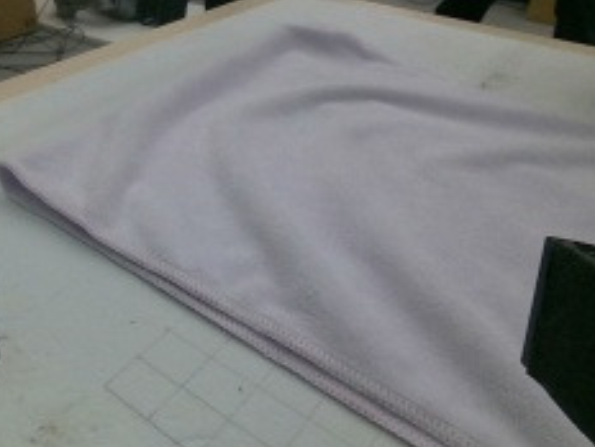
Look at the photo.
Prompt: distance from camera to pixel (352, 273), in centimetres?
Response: 28.4cm.

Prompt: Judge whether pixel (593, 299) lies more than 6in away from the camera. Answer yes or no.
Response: No.

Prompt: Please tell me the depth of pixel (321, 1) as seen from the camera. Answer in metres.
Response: 0.715m.

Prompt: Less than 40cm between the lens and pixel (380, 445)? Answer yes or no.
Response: Yes.

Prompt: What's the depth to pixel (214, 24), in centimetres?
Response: 60.9cm.

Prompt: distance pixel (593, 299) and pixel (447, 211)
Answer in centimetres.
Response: 25.8cm.

